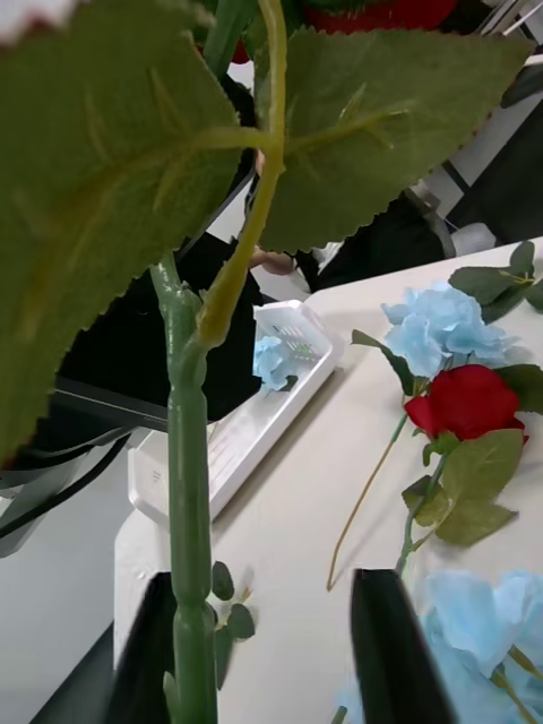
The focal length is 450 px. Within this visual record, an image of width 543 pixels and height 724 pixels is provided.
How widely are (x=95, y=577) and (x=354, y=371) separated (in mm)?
2422

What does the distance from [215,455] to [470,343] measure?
541 mm

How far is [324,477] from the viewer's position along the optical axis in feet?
1.651

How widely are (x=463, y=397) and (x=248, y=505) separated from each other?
35.8cm

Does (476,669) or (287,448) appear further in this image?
(287,448)

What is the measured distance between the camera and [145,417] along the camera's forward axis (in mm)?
126

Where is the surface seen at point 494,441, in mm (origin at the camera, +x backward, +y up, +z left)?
(-310, -55, -161)

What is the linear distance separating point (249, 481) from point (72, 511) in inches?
83.45

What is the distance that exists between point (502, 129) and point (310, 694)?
3.272m

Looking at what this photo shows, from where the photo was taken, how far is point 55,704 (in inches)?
92.95

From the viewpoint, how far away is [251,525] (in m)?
0.552

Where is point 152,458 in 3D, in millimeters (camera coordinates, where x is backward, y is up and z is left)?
(-812, -174, 207)

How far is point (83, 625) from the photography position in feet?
8.028

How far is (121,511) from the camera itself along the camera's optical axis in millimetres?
2481

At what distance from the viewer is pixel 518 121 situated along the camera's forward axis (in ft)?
9.052

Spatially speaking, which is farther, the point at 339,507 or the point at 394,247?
the point at 394,247

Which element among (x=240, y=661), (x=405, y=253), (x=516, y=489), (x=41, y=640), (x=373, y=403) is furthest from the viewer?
(x=41, y=640)

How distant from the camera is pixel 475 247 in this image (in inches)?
85.68

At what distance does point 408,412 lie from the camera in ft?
1.171

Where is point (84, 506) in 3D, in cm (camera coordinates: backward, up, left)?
(-241.0, -77.8, 98.9)

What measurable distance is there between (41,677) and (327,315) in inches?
106.61

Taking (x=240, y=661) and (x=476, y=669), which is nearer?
(x=476, y=669)

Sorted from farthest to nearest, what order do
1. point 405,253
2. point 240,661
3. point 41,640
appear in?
point 41,640 > point 405,253 > point 240,661
